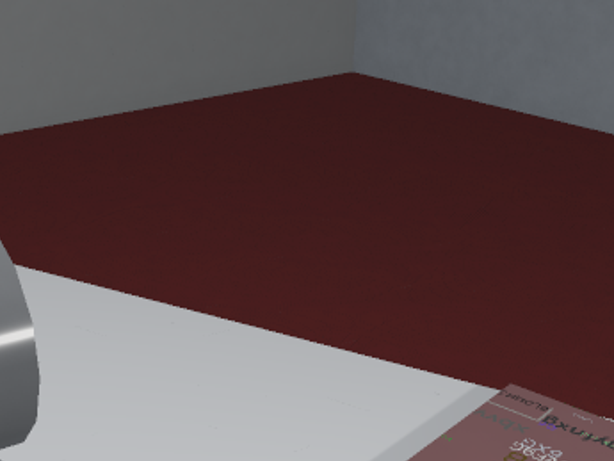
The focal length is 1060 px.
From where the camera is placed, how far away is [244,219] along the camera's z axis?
2776 millimetres

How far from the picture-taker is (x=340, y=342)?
7.006 feet

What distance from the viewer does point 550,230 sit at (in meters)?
2.812

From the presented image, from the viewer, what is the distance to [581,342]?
219.9 centimetres

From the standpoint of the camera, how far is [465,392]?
2.274 ft
